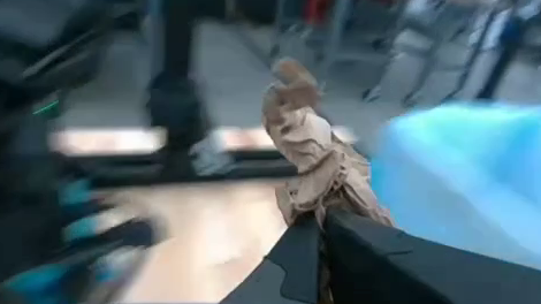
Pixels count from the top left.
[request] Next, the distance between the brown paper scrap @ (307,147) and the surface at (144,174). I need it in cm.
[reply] 51.3cm
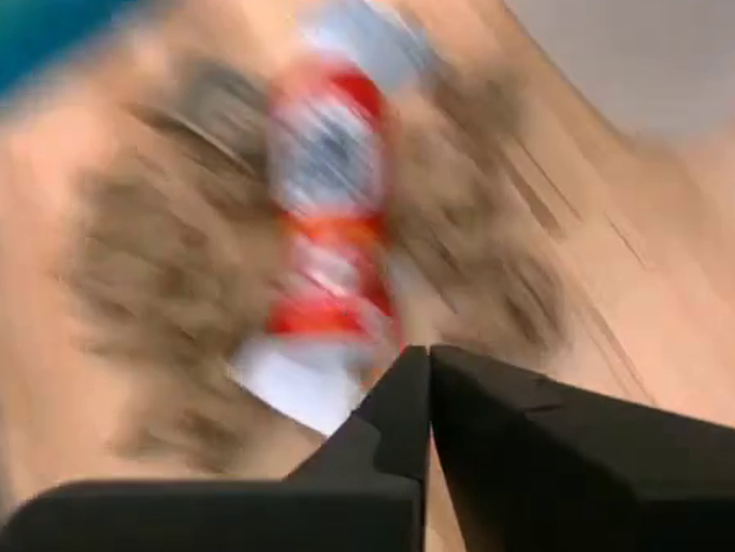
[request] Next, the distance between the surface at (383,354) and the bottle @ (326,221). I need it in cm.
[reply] 7.5cm
